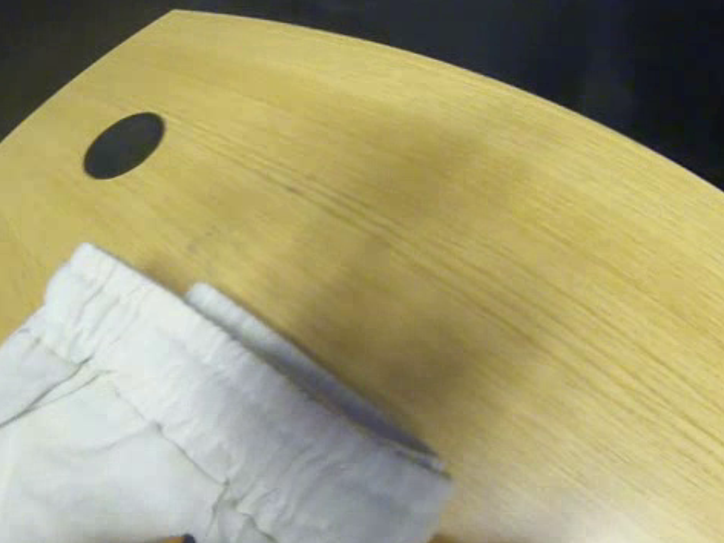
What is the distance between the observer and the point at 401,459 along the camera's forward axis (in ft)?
0.435

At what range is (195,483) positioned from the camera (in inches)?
5.55

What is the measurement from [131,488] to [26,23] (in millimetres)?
322

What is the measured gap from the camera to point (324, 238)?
0.636ft

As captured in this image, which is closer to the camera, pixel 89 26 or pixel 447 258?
pixel 447 258

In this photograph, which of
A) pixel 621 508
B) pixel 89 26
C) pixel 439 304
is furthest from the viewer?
pixel 89 26

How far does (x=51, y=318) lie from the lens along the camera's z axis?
175 mm

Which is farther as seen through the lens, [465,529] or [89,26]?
[89,26]

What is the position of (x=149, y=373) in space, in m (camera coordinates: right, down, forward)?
(-0.076, 0.040, 0.160)

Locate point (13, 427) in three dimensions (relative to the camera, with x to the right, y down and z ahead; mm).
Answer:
(-142, 68, 154)

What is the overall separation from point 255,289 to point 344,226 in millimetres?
45

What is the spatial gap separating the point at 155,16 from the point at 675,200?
0.374 meters

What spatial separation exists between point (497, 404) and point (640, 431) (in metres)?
0.052

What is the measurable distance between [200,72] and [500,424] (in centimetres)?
27.2

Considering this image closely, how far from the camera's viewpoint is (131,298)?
17.1cm

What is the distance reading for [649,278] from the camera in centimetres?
16.3

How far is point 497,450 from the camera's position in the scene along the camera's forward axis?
14.3cm

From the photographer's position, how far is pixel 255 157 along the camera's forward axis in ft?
0.735

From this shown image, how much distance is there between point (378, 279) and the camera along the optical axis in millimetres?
181

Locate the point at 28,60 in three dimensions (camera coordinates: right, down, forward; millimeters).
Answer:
(-216, -177, 252)

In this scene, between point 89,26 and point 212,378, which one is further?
point 89,26

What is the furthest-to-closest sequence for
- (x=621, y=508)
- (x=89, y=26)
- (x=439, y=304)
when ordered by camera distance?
(x=89, y=26), (x=439, y=304), (x=621, y=508)

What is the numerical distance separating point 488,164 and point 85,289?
17.6 cm
